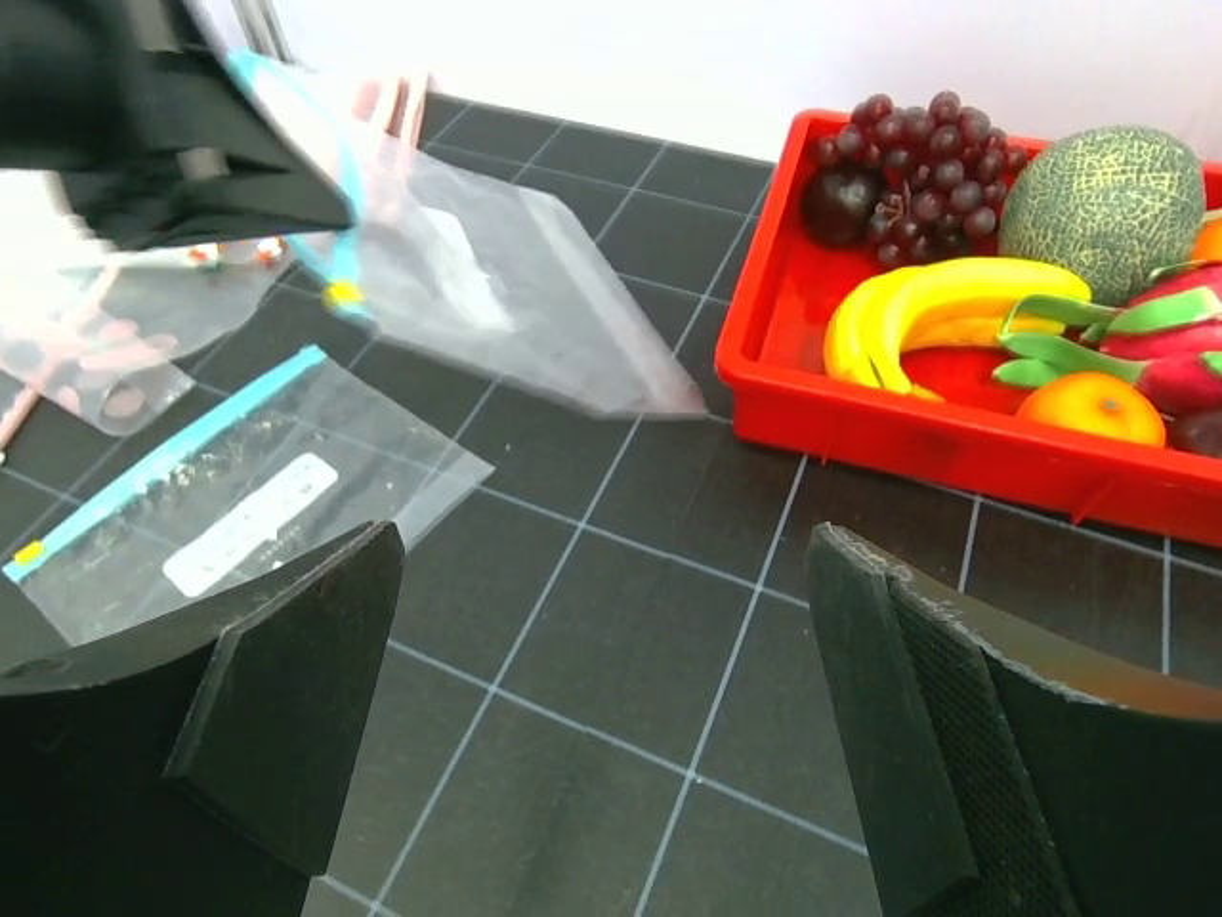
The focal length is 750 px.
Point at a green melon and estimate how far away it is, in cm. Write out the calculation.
Position in the image: (1110, 205)
Endpoints: (1075, 272), (1147, 128)
Size in the image = √((1147 − 1075)² + (272 − 128)²) = 161 px
Actual size ≈ 9.4 cm
Depth = focal length × actual size ÷ size in the image = 750 × 9.4 ÷ 161 = 43.8 cm
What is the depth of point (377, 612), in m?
0.14
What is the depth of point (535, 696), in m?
0.39
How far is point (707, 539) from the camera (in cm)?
43.7
